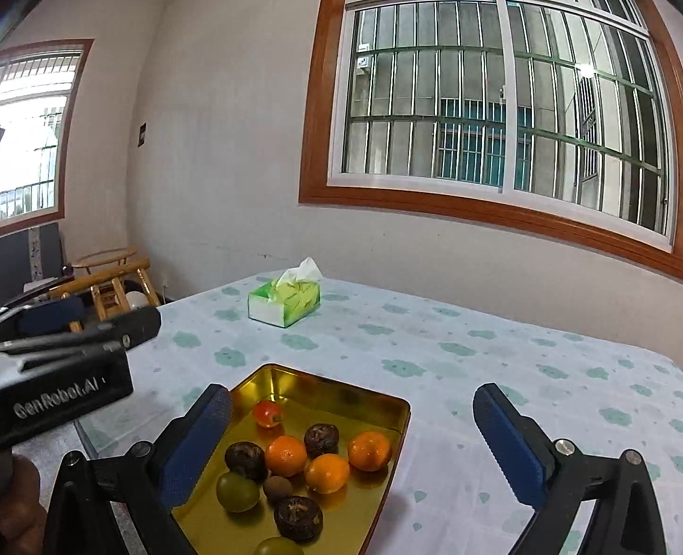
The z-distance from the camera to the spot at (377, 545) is 5.9 inches.
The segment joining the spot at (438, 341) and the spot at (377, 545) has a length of 15.6 inches.
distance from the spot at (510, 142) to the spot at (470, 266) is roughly 18.0 inches
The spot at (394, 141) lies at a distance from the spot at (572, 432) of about 45.2 inches.
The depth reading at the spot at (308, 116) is 40.1 inches.
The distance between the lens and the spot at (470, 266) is 33.0 inches.
